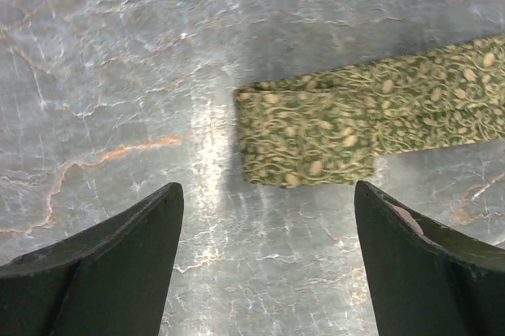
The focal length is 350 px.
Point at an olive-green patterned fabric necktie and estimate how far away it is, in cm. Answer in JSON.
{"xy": [410, 106], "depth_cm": 20.2}
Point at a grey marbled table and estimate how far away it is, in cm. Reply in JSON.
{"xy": [44, 72], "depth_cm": 21.9}
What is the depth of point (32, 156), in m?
0.226
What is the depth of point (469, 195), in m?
0.220
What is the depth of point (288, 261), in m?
0.229
